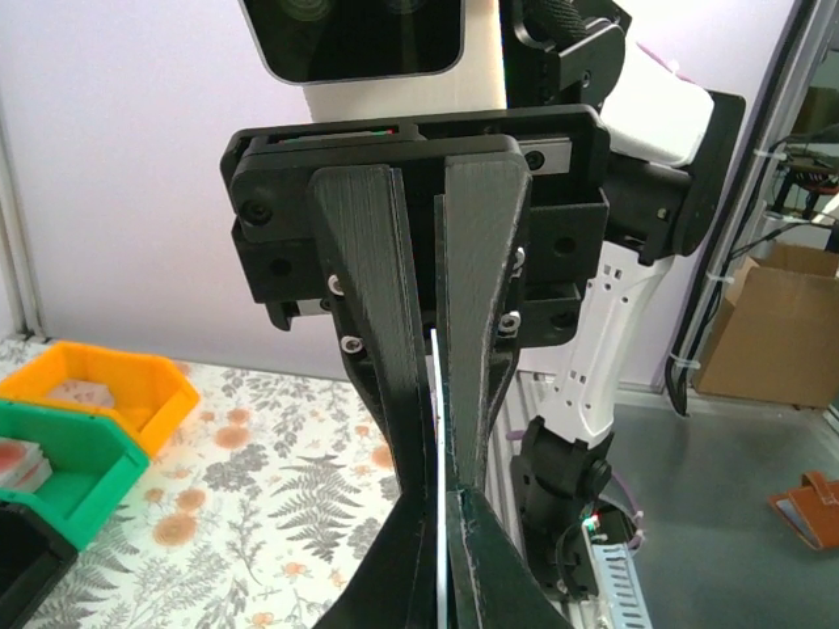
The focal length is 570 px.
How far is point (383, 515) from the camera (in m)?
0.63
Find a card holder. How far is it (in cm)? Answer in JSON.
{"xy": [822, 510], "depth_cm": 68.1}
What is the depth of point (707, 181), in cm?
42.6
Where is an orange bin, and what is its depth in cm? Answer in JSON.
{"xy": [155, 396], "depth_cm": 70.9}
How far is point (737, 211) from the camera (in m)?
0.77
